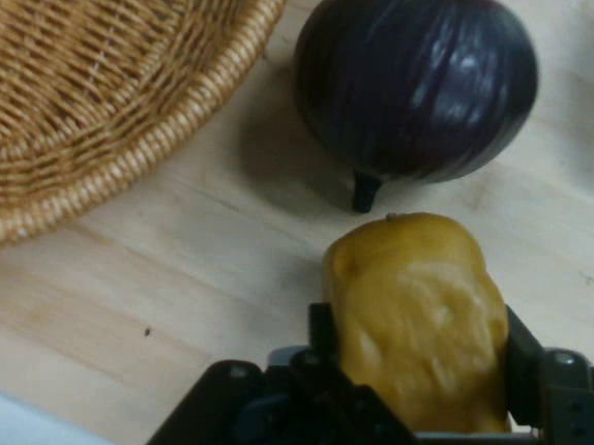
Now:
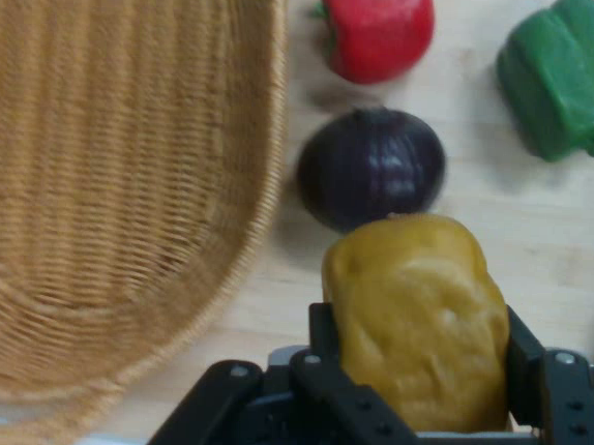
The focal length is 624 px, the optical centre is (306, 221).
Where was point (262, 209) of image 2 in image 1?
[226, 61]
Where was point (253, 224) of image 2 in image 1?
[203, 80]
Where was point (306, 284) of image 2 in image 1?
[255, 219]
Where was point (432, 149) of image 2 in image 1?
[529, 70]
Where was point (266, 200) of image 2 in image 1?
[238, 48]
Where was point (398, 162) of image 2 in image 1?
[475, 70]
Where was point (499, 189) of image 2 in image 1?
[574, 180]
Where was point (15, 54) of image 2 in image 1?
out of view
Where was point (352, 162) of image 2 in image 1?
[400, 41]
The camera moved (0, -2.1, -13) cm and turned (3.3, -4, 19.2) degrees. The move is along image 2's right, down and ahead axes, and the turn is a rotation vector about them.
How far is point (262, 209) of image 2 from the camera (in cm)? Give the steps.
Same point in image 1: (226, 61)
Lens distortion: small
Without the rotation = (226, 61) rotated by (-3.3, 4, -19.2) degrees = (229, 127)
Parallax in y = 127 − 209 = -82 px
Pixels from centre = 127 − 221 = -94 px
Depth = (focal length × move down − pixels from centre × move ahead) ÷ parallax = (624 × (-2.1) − (-94) × (-13)) ÷ (-82) = (-1310.4 − 1222) ÷ (-82) = -2532.4 ÷ (-82) = 30.9 cm
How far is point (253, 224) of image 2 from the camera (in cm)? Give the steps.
Same point in image 1: (203, 80)
Lens distortion: small
Without the rotation = (203, 80) rotated by (-3.3, 4, -19.2) degrees = (214, 152)
Parallax in y = 152 − 224 = -72 px
Pixels from centre = 152 − 221 = -69 px
Depth = (focal length × move down − pixels from centre × move ahead) ÷ parallax = (624 × (-2.1) − (-69) × (-13)) ÷ (-72) = (-1310.4 − 897) ÷ (-72) = -2207.4 ÷ (-72) = 30.7 cm
